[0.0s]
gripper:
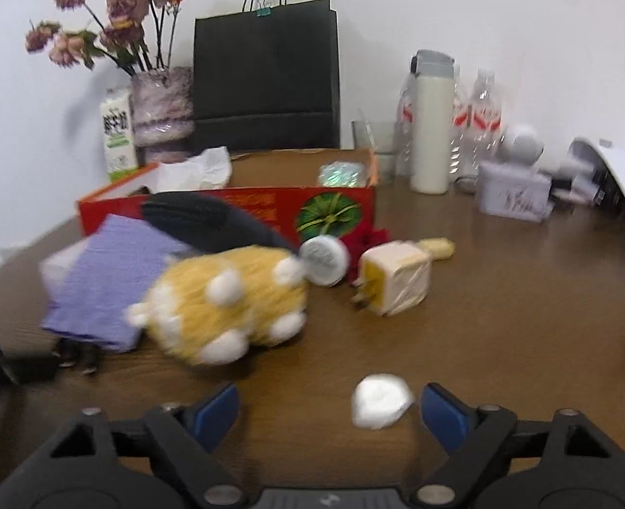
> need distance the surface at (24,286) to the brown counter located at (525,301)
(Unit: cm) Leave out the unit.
51.5
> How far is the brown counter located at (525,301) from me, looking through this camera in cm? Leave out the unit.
25.6
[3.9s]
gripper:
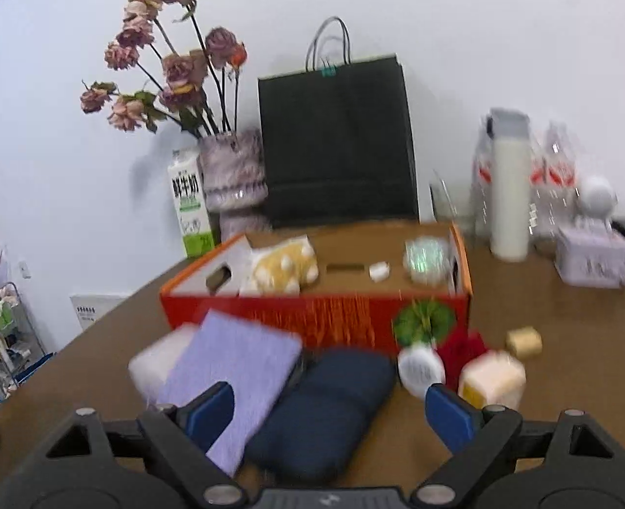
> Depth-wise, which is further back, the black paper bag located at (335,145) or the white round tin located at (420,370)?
black paper bag
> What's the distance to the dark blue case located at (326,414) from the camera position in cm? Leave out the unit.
22.7
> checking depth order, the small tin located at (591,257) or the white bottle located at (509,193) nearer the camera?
small tin
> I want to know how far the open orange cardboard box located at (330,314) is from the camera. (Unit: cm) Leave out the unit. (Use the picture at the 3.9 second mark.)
31.7
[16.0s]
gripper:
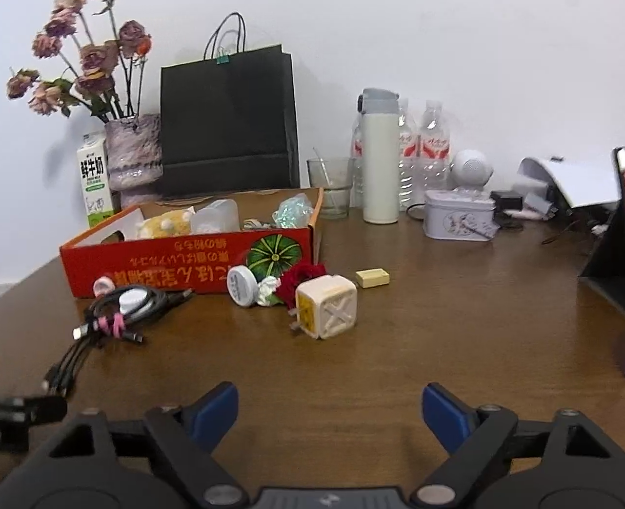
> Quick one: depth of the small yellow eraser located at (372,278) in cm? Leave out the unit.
37.0
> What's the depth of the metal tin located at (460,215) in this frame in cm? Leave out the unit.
50.2
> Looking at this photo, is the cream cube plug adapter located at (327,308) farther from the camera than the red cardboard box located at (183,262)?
no
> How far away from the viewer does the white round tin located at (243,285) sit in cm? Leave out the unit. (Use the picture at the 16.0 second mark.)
33.8
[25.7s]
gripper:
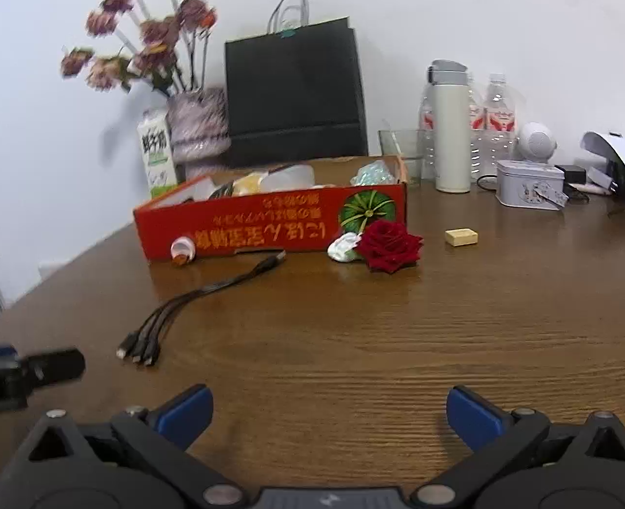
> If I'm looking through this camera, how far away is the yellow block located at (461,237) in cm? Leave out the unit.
35.5
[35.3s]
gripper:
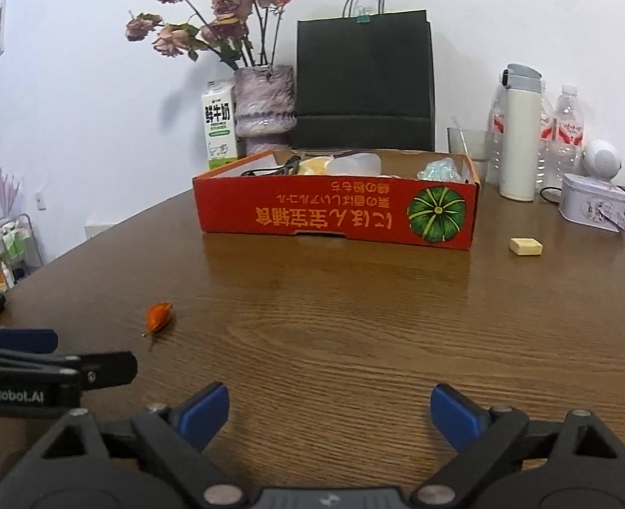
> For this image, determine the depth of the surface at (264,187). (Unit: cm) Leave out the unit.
38.3
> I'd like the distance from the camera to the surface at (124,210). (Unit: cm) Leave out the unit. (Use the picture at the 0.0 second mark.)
33.1
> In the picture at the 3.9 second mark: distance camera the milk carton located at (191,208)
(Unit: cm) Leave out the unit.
70.6
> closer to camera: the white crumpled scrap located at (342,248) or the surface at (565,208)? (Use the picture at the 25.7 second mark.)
white crumpled scrap located at (342,248)
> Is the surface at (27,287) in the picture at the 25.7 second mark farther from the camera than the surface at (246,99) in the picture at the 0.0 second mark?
yes
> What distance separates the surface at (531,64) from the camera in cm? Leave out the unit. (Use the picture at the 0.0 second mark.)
52.7
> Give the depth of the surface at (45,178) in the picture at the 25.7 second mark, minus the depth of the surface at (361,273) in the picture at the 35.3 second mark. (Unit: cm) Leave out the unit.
62.8
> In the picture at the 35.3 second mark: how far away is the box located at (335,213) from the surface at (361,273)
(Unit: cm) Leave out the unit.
8.8
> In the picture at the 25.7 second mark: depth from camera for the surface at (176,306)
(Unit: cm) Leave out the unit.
31.0
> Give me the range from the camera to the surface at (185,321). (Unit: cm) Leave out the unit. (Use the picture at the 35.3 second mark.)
25.9
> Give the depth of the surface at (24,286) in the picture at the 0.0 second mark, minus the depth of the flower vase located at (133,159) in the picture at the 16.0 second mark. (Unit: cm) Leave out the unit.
-30.3
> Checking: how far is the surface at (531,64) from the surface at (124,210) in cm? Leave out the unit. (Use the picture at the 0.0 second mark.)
70.2
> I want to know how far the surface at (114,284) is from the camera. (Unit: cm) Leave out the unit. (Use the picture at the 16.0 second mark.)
38.3
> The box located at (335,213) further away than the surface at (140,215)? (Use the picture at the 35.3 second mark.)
no
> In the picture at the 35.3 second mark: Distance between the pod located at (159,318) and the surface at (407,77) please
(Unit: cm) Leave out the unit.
53.3
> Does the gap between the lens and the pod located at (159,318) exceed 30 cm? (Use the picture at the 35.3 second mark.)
no
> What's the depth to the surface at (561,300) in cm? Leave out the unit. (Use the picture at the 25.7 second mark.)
24.1
